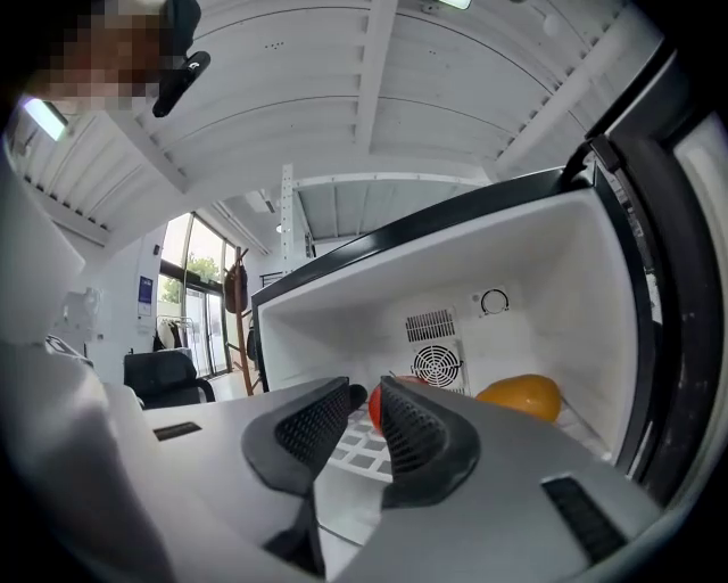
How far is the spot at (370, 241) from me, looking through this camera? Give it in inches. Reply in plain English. Roughly 5.4 inches from the viewpoint.
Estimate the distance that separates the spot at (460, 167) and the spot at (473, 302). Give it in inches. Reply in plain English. Best guess: 79.6 inches.
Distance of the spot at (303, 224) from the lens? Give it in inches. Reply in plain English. Close to 39.9 inches.
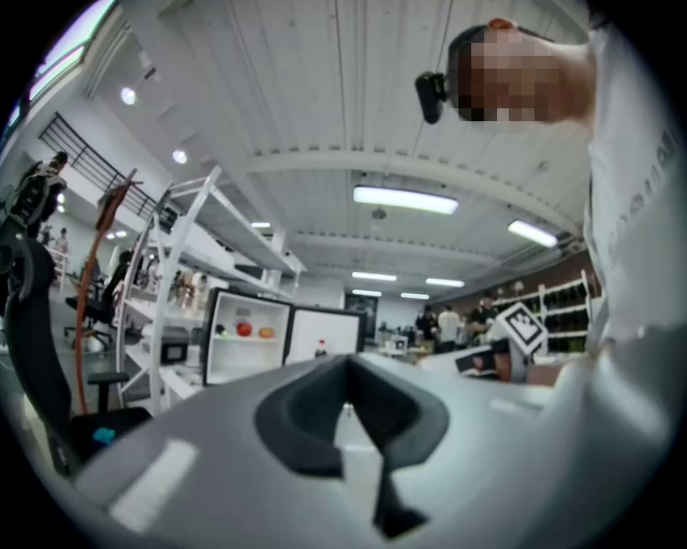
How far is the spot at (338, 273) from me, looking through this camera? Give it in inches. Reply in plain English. Roughly 181.8 inches from the viewpoint.
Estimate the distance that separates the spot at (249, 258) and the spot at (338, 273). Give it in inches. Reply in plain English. Best guess: 107.9 inches.
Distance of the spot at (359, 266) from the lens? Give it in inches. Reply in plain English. Close to 179.7 inches.
